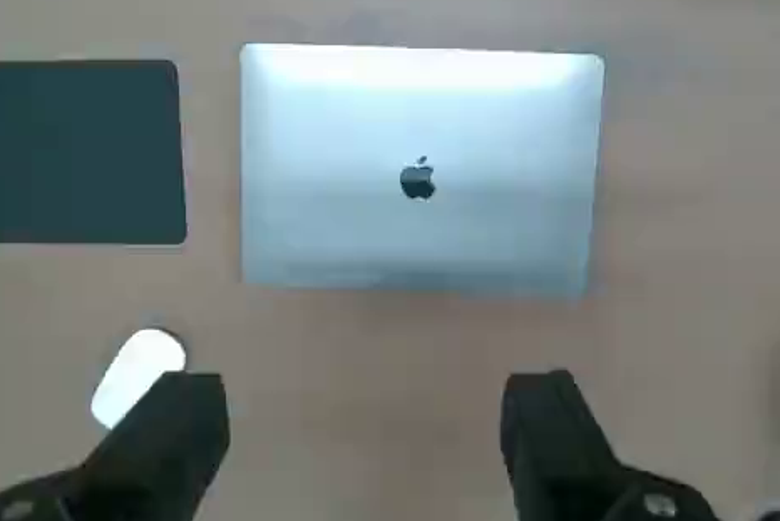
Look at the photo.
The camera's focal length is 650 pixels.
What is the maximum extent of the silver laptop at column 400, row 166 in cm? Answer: Around 30.3 cm long.
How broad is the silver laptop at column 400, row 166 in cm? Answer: Around 20.5 cm, I'd say.
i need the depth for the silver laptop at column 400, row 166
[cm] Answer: Approximately 55.4 cm.
